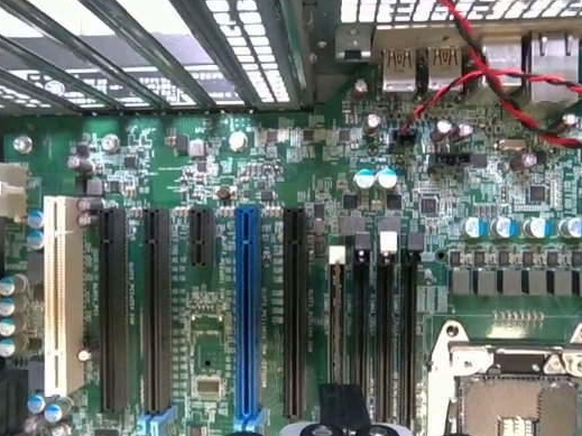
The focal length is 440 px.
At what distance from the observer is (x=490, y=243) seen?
0.187 metres

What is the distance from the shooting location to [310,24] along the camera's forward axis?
139 mm

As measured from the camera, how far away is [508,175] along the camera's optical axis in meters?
0.187

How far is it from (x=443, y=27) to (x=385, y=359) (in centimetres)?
13.3

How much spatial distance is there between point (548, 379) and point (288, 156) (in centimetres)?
14.7

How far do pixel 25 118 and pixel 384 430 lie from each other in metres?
0.204

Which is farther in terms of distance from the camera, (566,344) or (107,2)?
(566,344)

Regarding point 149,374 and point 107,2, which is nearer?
point 107,2

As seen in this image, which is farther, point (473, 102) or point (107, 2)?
point (473, 102)

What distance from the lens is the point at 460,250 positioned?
18.8 centimetres

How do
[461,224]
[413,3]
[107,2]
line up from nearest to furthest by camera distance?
[107,2] < [413,3] < [461,224]

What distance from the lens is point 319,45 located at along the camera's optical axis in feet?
0.570

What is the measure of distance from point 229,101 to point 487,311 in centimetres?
14.2

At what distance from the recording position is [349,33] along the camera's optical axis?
0.537ft

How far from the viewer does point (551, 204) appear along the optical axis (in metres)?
0.184

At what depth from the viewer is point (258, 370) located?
191mm

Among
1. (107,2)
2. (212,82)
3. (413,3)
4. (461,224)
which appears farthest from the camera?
(461,224)

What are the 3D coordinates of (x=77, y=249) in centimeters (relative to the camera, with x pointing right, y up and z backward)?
(-9.5, -1.4, -19.8)

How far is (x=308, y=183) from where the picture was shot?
0.195 m

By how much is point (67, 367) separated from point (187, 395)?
0.173ft

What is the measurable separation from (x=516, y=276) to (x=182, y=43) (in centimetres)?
15.4

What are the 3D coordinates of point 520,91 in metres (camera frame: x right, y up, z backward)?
(0.088, 0.048, -0.166)

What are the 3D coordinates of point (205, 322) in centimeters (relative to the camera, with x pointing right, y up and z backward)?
(-3.8, -4.7, -19.9)
